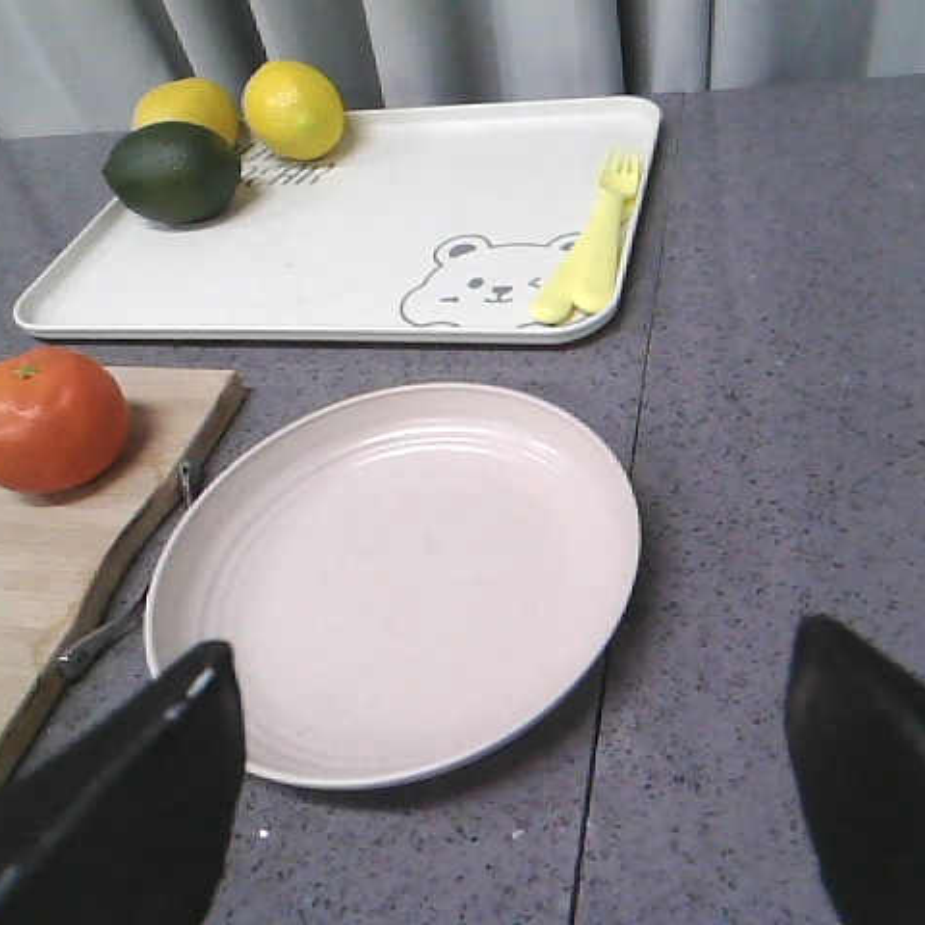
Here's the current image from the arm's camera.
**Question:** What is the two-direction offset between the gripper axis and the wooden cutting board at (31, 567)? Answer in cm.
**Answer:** Left: 21.3 centimetres, then down: 12.9 centimetres.

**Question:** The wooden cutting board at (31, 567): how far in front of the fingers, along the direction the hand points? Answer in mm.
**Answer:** 274 millimetres.

